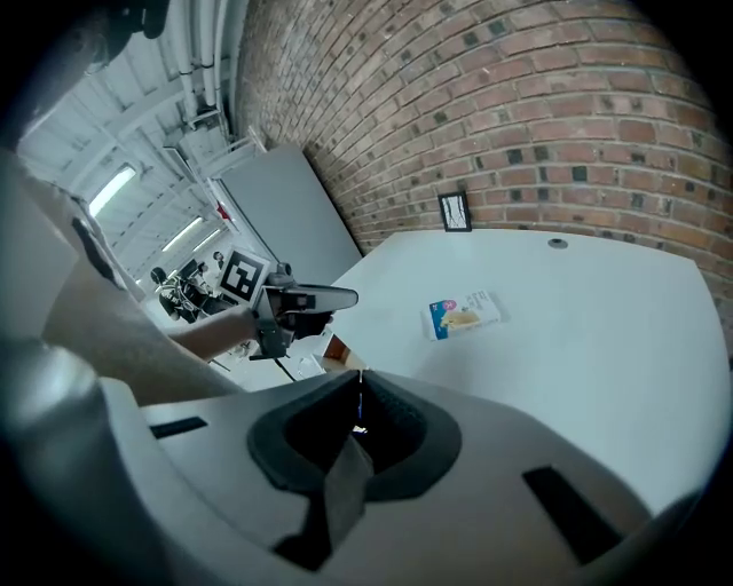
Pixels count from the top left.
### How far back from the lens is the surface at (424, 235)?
roughly 0.747 m

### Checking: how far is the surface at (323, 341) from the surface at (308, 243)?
roughly 1.113 m

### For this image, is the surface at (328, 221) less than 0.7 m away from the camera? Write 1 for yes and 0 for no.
0

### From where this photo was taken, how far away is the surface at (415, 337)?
roughly 0.370 m

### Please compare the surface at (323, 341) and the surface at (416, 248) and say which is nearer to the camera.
the surface at (416, 248)

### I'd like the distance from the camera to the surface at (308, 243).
roughly 1.040 m

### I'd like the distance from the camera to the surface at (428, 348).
roughly 0.331 m

